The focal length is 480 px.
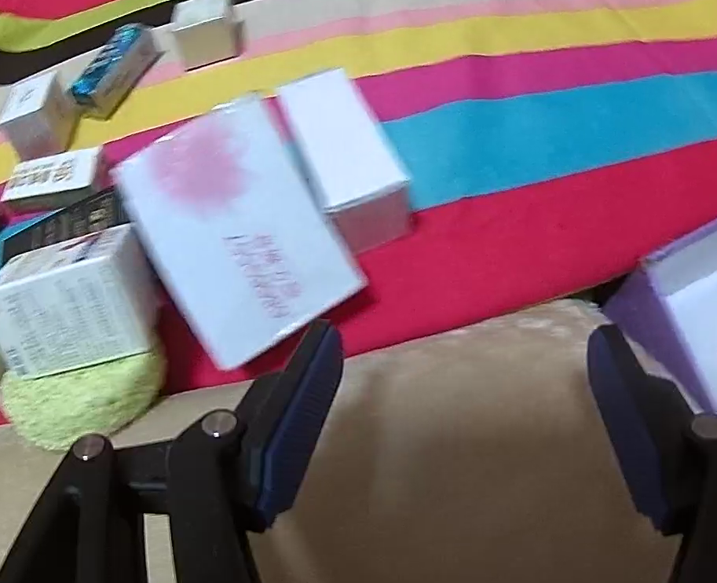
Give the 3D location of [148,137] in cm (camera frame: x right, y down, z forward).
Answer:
(-13.5, -8.7, 27.1)

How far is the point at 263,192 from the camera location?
174mm

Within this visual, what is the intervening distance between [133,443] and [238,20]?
0.301 metres

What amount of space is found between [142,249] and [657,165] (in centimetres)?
26.9

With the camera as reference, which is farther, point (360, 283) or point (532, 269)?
point (532, 269)

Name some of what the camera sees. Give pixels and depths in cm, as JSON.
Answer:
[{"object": "loose boxes", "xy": [239, 231], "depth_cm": 17.3}]

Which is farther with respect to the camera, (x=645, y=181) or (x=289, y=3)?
(x=289, y=3)

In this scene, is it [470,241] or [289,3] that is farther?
[289,3]

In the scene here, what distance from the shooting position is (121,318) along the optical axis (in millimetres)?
163

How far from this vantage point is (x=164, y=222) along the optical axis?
166mm

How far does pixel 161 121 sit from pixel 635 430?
296 millimetres

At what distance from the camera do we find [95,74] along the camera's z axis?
0.872ft

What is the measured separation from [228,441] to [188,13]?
0.297 meters

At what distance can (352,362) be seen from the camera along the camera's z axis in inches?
7.70

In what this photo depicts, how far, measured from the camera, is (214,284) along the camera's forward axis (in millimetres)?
173

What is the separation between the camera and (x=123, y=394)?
159mm

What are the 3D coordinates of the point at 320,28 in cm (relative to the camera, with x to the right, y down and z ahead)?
(-3.4, -18.0, 30.2)

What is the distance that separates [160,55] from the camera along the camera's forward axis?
308 mm
